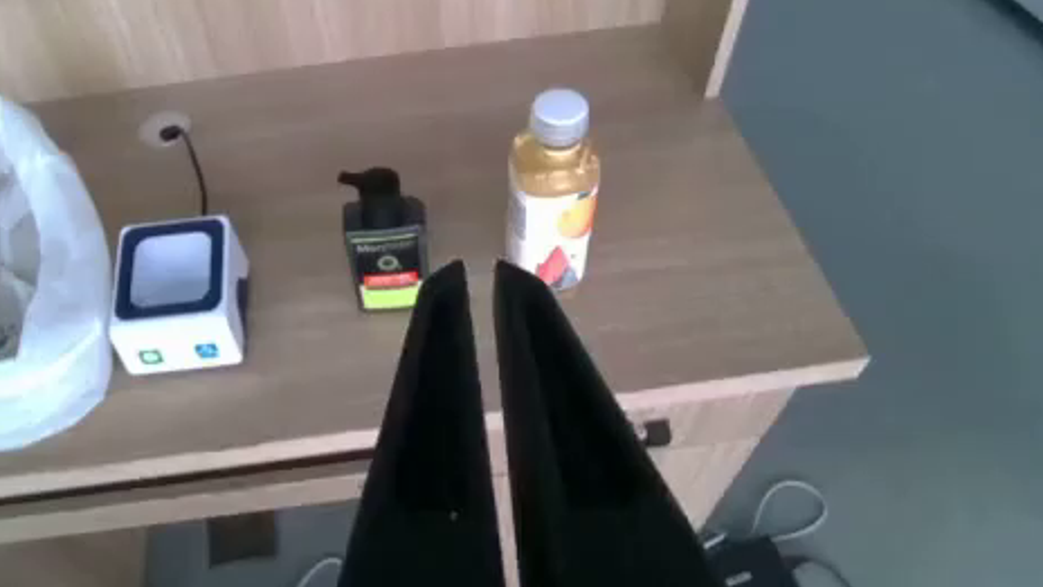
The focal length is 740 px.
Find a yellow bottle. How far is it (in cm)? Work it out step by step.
Pixel: (556, 158)
Opposite edges: (512, 186), (597, 190)
Span in the image = sqrt((597 - 512)**2 + (190 - 186)**2) = 85 px
Actual span ~ 5.9 cm
Distance from the camera = focal length * actual span / span in the image = 740 * 5.9 / 85 = 51.4 cm
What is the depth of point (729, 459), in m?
0.716
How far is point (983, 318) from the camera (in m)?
1.532
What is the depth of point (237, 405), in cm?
58.2
